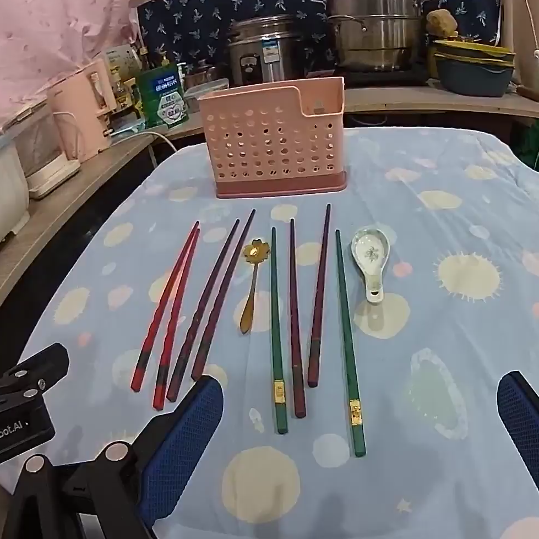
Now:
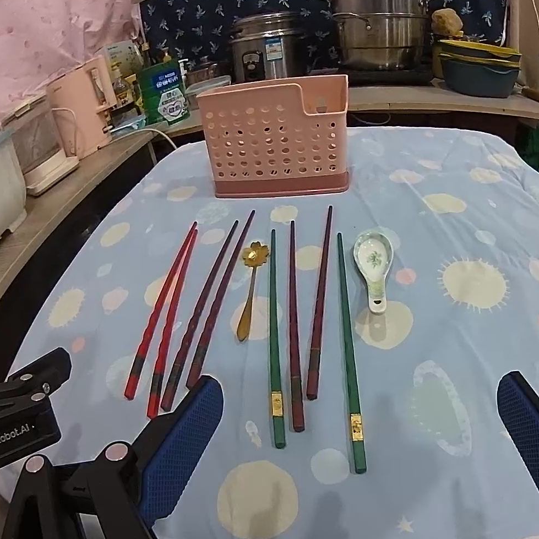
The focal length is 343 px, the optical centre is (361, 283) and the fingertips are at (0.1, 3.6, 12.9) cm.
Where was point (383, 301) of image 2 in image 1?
[380, 292]
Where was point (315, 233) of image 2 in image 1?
[314, 230]
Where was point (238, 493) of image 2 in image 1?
[242, 477]
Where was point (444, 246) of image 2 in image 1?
[439, 241]
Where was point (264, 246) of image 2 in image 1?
[265, 243]
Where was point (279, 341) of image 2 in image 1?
[281, 332]
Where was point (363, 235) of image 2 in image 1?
[361, 231]
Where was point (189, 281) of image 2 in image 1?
[192, 277]
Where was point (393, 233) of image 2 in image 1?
[390, 229]
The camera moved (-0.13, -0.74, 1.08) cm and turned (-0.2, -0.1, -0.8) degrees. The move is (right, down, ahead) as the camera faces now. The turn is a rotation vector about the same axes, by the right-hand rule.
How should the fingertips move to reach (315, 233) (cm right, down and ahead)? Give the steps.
Same point in image 1: (314, 230)
Lens distortion: small
With the camera's turn undone = (314, 230) rotated by (0.2, 0.1, 0.8) degrees = (315, 228)
Shift in y = 228 - 233 = -5 px, too small to triangulate
Depth by eye ~ 36.1 cm
Right of the camera = (x - centre x) * depth / focal length = (315 - 361) * 36.1 / 343 = -4.8 cm
Down from the camera = (y - centre y) * depth / focal length = (233 - 283) * 36.1 / 343 = -5.3 cm
From the fingertips = (right, down, depth) - fingertips = (-4.8, -5.3, 36.1) - (0.1, 3.6, 12.9) = (-4.9, -8.9, 23.2) cm
Between the fingers? no
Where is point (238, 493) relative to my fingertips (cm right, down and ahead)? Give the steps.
Same point in image 1: (242, 477)
Lens distortion: too large to triangulate
Depth by eye ~ 17.3 cm
Right of the camera ~ -7.6 cm
Down from the camera ~ 13.0 cm
From the fingertips = (right, down, depth) - fingertips = (-7.6, 13.0, 17.3) - (0.1, 3.6, 12.9) = (-7.7, 9.4, 4.4) cm
Between the fingers? no
